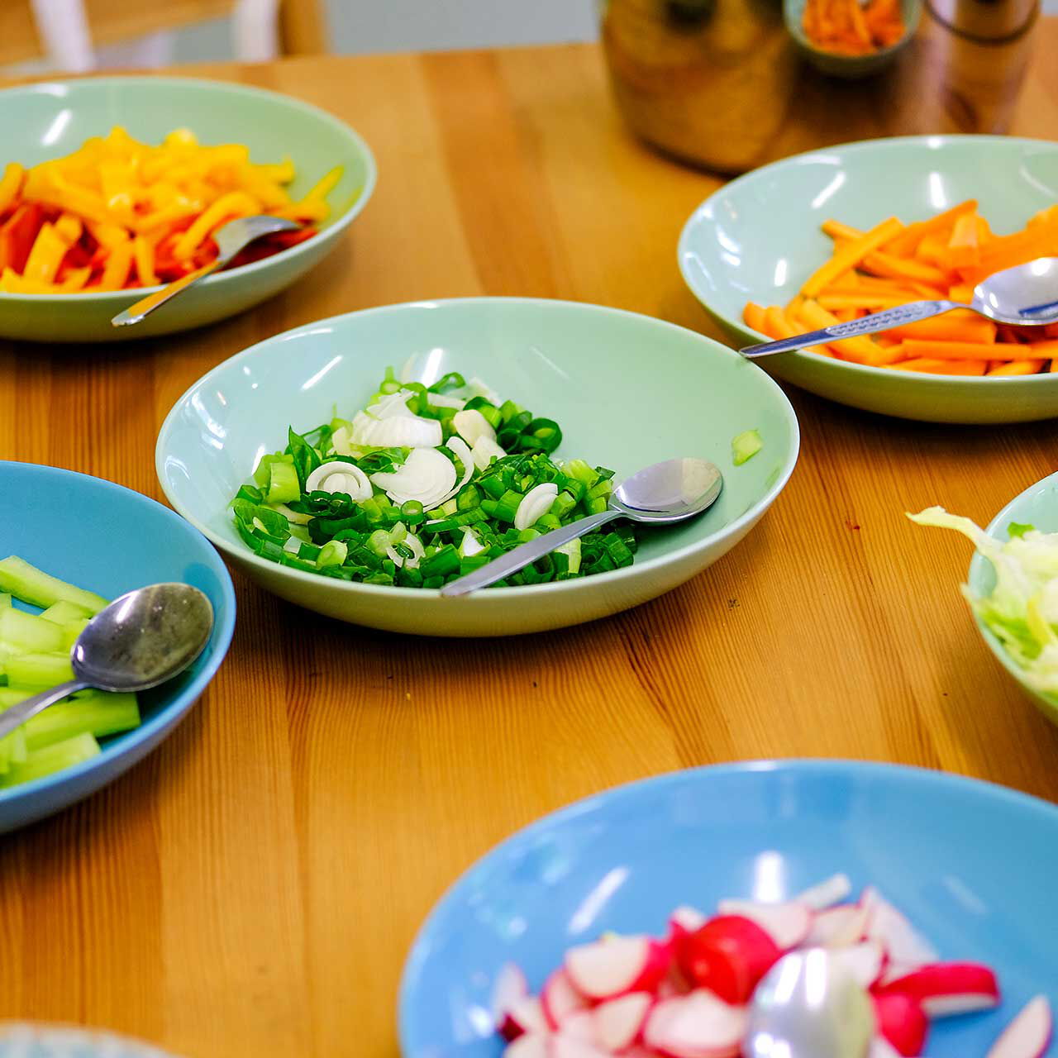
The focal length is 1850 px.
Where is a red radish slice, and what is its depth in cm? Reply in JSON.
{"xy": [948, 988], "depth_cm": 51.2}
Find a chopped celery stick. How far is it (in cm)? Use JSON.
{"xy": [82, 718], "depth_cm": 58.1}
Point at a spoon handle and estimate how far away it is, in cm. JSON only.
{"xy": [855, 327], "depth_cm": 72.5}
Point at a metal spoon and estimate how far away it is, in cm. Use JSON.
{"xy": [626, 502], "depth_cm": 66.8}
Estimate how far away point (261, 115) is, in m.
0.97
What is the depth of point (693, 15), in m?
0.89
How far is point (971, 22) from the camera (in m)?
0.86
